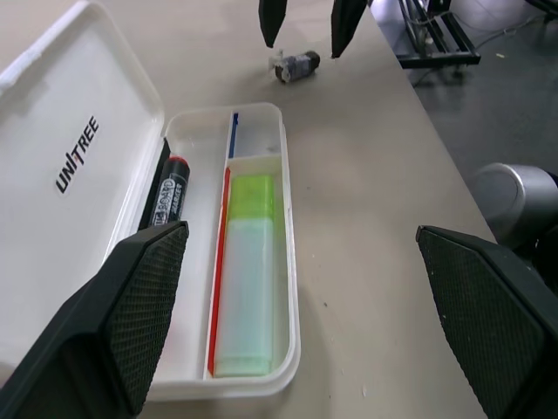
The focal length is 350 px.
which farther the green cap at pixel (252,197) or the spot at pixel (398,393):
the green cap at pixel (252,197)
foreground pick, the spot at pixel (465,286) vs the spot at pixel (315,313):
the spot at pixel (465,286)
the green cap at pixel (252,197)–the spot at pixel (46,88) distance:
11 cm
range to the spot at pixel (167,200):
20 cm
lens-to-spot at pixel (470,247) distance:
8 cm
